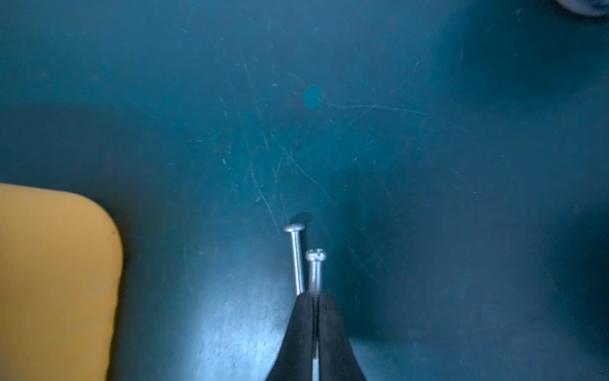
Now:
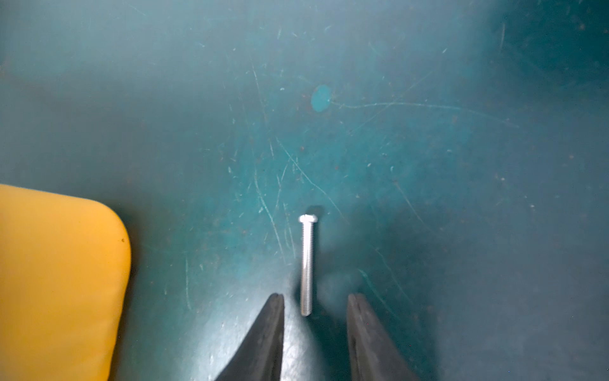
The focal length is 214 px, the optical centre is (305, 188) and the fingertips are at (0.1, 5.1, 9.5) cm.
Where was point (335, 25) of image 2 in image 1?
[324, 27]
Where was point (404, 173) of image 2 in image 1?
[384, 166]
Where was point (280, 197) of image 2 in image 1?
[277, 188]
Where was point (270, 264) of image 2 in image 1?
[269, 247]
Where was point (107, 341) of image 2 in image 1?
[106, 330]
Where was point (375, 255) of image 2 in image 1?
[361, 234]
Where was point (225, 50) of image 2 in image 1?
[212, 41]
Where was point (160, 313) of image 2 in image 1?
[160, 299]
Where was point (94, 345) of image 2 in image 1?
[96, 335]
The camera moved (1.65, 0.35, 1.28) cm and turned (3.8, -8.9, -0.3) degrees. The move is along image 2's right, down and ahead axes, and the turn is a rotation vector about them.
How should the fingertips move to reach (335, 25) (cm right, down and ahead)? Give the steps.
Same point in image 1: (324, 27)
Lens distortion: small
Corrected for the turn = (324, 27) rotated by (-3.8, 8.9, 0.3) degrees = (357, 45)
Shift in x = 357 − 335 = 22 px
Pixels from centre = 357 − 305 = 52 px
Depth = (focal length × move right − pixels from centre × move ahead) / shift = (214 × 1.65 − 52 × 1.28) / 22 = (353.1 − 66.56) / 22 = 286.54 / 22 = 13.0 cm
Right of the camera ≈ 1.8 cm
Down from the camera ≈ -9.2 cm
From the fingertips = (right, down, depth) − fingertips = (1.8, -9.2, 13.0) − (0.1, 5.1, 9.5) = (1.7, -14.3, 3.5) cm
Between the fingers? no
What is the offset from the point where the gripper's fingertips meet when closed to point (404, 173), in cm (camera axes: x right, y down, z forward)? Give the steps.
Same point in image 1: (384, 166)
Lens distortion: small
Corrected for the turn = (384, 166) rotated by (-3.8, 8.9, 0.3) degrees = (424, 180)
Shift in x = 424 − 404 = 20 px
Pixels from centre = 424 − 305 = 119 px
Depth = (focal length × move right − pixels from centre × move ahead) / shift = (214 × 1.65 − 119 × 1.28) / 20 = (353.1 − 152.32) / 20 = 200.78 / 20 = 10.0 cm
Right of the camera = (x − centre x) × depth / focal length = (404 − 305) × 10.0 / 214 = 4.6 cm
Down from the camera = (y − centre y) × depth / focal length = (173 − 188) × 10.0 / 214 = -0.7 cm
From the fingertips = (right, down, depth) − fingertips = (4.6, -0.7, 10.0) − (0.1, 5.1, 9.5) = (4.5, -5.8, 0.5) cm
Between the fingers? no
